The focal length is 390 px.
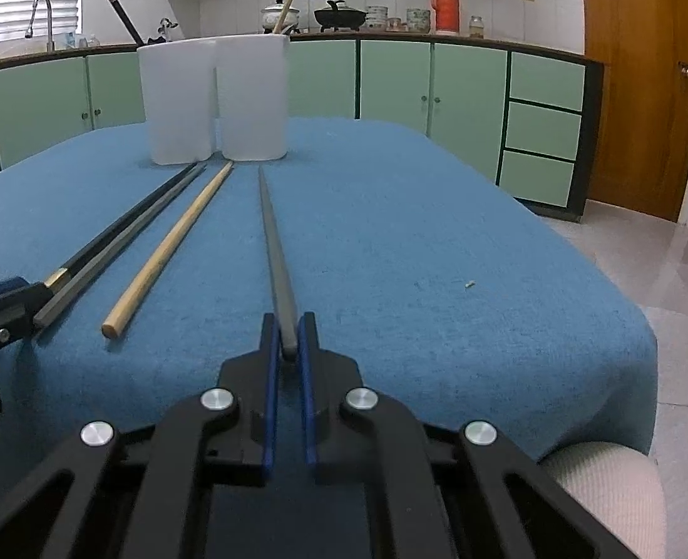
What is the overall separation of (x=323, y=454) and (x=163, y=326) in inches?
3.77

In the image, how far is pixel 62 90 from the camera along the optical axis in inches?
43.73

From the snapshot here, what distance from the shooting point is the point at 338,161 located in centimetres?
35.3

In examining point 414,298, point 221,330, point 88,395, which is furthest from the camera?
point 414,298

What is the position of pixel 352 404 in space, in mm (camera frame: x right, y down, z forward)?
(2, 26, 76)

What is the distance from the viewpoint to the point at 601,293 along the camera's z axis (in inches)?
6.68

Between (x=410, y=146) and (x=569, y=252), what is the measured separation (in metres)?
0.272

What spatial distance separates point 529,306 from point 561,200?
5.803ft

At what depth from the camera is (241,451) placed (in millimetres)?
66

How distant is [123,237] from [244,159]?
186mm

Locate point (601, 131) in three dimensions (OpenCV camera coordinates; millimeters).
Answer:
(1574, -798, 1784)

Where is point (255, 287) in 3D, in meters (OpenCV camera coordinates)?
(-0.038, 0.004, 0.163)

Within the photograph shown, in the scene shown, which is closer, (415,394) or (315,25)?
(415,394)

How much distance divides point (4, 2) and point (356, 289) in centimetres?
225.9

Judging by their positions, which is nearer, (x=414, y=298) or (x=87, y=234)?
(x=414, y=298)

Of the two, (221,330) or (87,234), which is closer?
(221,330)

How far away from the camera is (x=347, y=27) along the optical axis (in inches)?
70.42

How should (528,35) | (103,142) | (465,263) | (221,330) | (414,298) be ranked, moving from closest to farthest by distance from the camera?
(221,330), (414,298), (465,263), (103,142), (528,35)

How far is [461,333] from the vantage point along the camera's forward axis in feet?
0.471

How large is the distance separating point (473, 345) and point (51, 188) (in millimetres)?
354

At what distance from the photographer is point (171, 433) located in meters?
0.063

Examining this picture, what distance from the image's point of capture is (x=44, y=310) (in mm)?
123

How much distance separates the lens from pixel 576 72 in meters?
1.291
